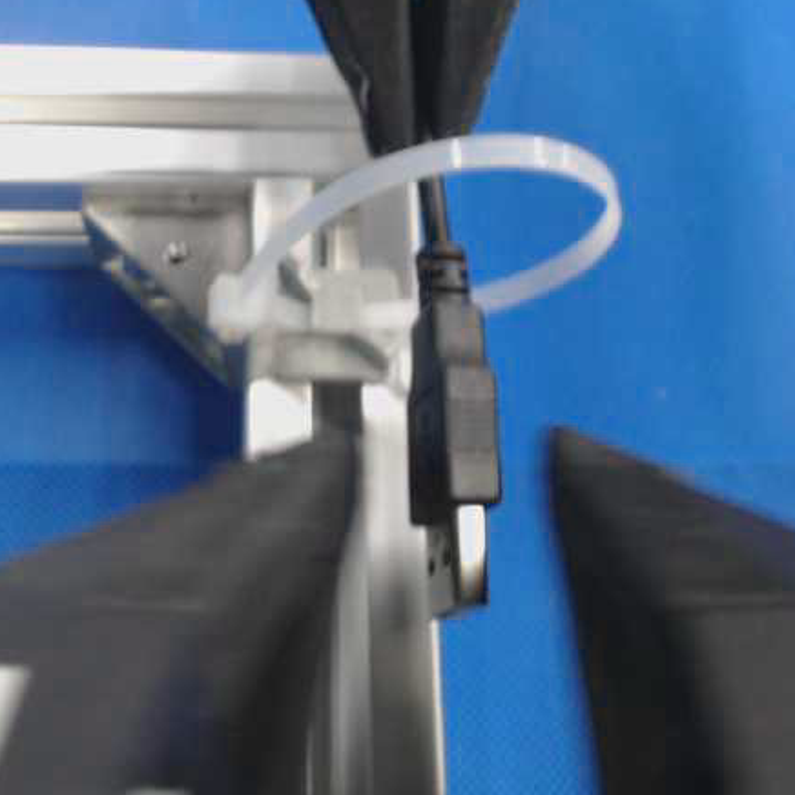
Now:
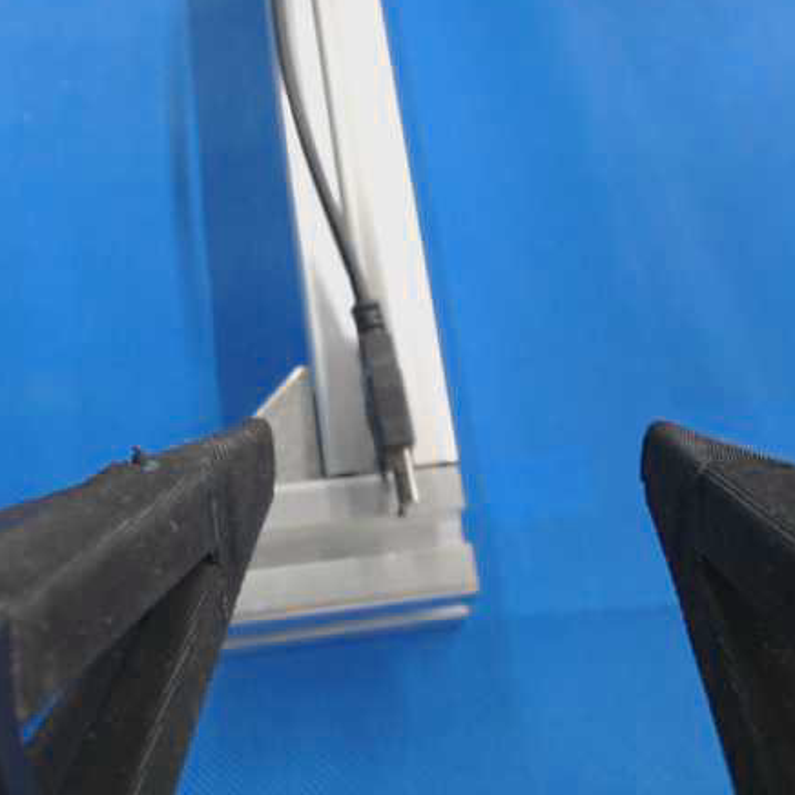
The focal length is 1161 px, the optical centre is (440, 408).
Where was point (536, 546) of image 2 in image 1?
out of view
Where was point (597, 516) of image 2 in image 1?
out of view
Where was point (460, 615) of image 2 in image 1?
out of view
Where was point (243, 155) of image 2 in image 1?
out of view
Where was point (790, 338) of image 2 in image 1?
out of view
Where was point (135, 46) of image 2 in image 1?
out of view
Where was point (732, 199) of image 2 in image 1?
out of view
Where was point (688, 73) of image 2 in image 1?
out of view
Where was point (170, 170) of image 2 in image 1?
out of view
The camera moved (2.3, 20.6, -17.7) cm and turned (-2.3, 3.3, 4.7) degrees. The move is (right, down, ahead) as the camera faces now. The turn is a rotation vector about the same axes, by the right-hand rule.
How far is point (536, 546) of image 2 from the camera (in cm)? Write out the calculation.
In image 1: out of view, so can't triangulate
Estimated depth: about 26.9 cm
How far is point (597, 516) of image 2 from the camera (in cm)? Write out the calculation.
In image 1: out of view, so can't triangulate
Estimated depth: about 27.4 cm
